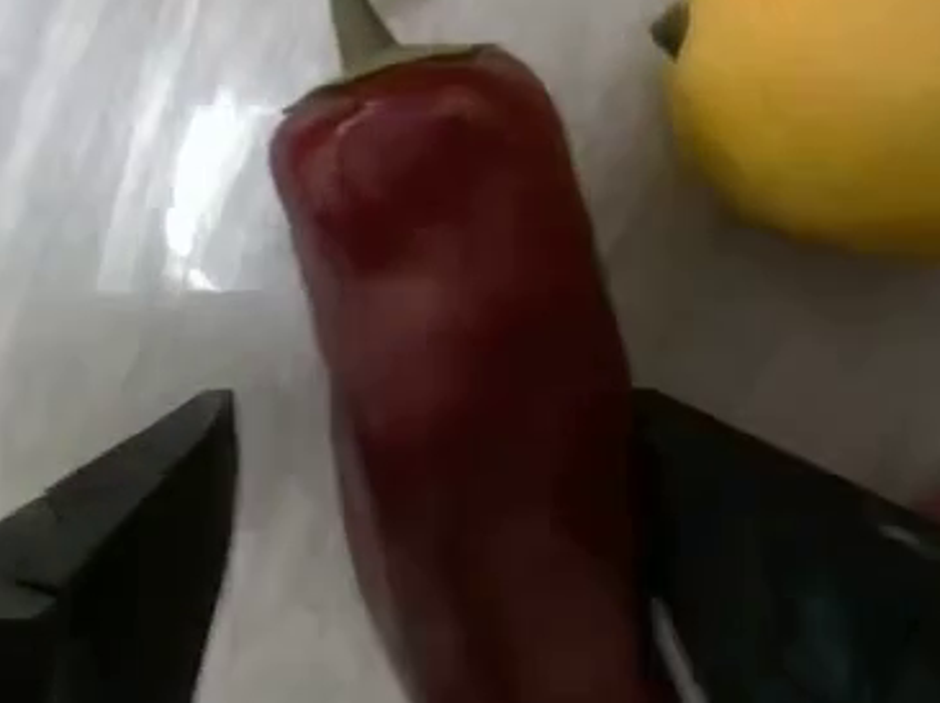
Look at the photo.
Query: The long dark red pepper at (473, 409): nearer than 4 cm to the end effector's fingertips?
Result: yes
